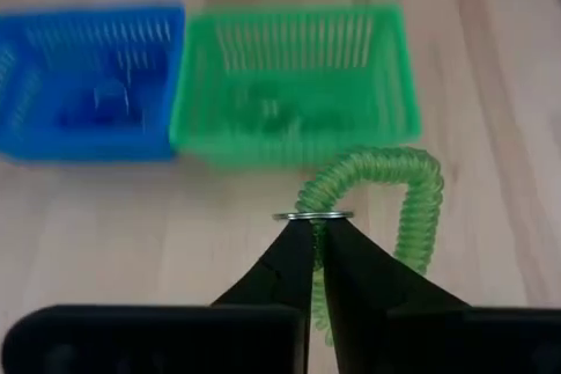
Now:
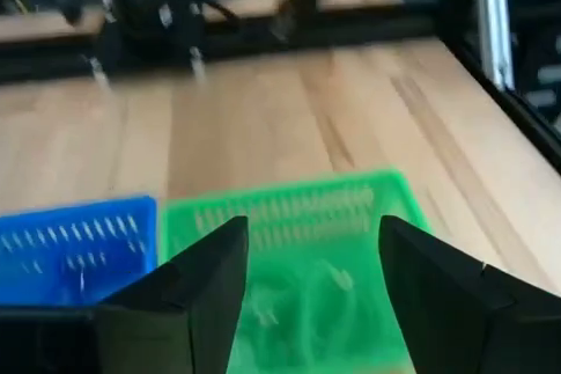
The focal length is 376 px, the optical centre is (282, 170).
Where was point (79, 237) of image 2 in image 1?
[125, 37]
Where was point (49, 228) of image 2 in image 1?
[104, 24]
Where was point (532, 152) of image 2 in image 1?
[560, 19]
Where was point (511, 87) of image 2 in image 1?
out of view
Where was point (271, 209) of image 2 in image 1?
[281, 31]
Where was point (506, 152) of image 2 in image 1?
[531, 16]
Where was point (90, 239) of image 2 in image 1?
[134, 39]
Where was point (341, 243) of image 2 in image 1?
[341, 74]
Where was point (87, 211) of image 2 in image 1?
[132, 11]
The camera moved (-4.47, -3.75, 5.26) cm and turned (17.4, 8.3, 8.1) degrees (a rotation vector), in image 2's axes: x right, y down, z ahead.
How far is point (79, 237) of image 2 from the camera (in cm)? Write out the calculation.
Match in image 1: (125, 37)
Lens distortion: small
Without the rotation = (125, 37) rotated by (-17.4, -8.3, -8.1) degrees = (57, 178)
Disparity in y = 178 − 237 = -59 px
Pixels from centre = 178 − 170 = 8 px
Depth = (focal length × move down − pixels from centre × move ahead) ÷ disparity = (376 × (-3.75) − 8 × 5.26) ÷ (-59) = (-1410 − 42.08) ÷ (-59) = -1452.08 ÷ (-59) = 24.6 cm
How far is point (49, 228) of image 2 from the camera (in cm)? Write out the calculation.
Match in image 1: (104, 24)
Lens distortion: small
Without the rotation = (104, 24) rotated by (-17.4, -8.3, -8.1) degrees = (34, 168)
Disparity in y = 168 − 228 = -60 px
Pixels from centre = 168 − 170 = -2 px
Depth = (focal length × move down − pixels from centre × move ahead) ÷ disparity = (376 × (-3.75) − (-2) × 5.26) ÷ (-60) = (-1410 − (-10.52)) ÷ (-60) = -1399.48 ÷ (-60) = 23.3 cm
